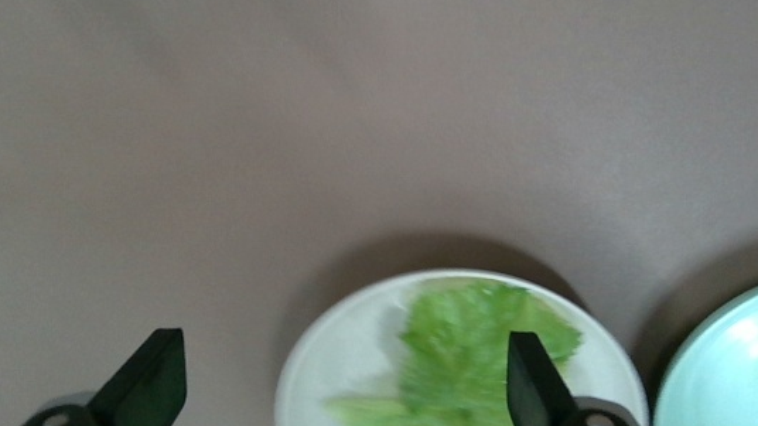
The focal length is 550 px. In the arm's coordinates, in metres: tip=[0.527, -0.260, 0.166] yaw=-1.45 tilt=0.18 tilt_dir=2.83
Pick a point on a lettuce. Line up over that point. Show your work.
Lettuce: pixel (468, 382)
Where the gripper would land: (384, 187)
Error right in the picture ≈ 0.051 m
Error up in the picture ≈ -0.124 m
Picture right, in the arm's axes = (cos(yaw), sin(yaw)) = (cos(-1.45), sin(-1.45)) = (0.121, -0.993)
Picture up, in the arm's axes = (-sin(yaw), cos(yaw)) = (0.993, 0.121)
Move = error right * picture right + error up * picture up = 0.051 * (0.121, -0.993) + (-0.124) * (0.993, 0.121) = (-0.117, -0.066) m
Goal = tip + move = (0.527, -0.260) + (-0.117, -0.066) = (0.410, -0.326) m
Length of the move = sqrt((-0.117)^2 + (-0.066)^2) = 0.134 m
Lined up before the move (within 0.02 m)? 0.134 >= 0.02, so no
